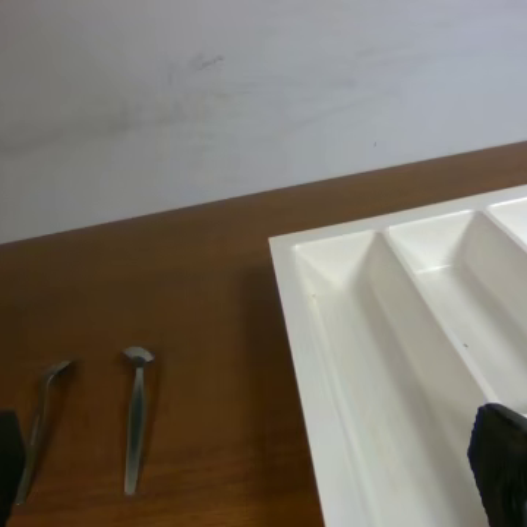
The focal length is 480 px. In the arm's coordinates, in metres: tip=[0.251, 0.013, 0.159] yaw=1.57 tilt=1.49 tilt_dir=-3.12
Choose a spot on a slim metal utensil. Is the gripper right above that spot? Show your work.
Slim metal utensil: pixel (139, 356)
Going straight down, the gripper lands: below the picture
Error right in the picture ≈ -0.125 m
Error up in the picture ≈ 0.230 m
Picture right, in the arm's axes = (cos(yaw), sin(yaw)) = (cos(1.57), sin(1.57)) = (0.001, 1.000)
Picture up, in the arm's axes = (-sin(yaw), cos(yaw)) = (-1.000, 0.001)
Move = error right × picture right + error up × picture up = -0.125 × (0.001, 1.000) + 0.230 × (-1.000, 0.001) = (-0.230, -0.125) m
Goal = tip + move = (0.251, 0.013) + (-0.230, -0.125) = (0.021, -0.112) m
Length of the move = √((-0.230)² + (-0.125)²) = 0.262 m
Lined up (within 0.02 m)? 0.262 ≥ 0.02, so no
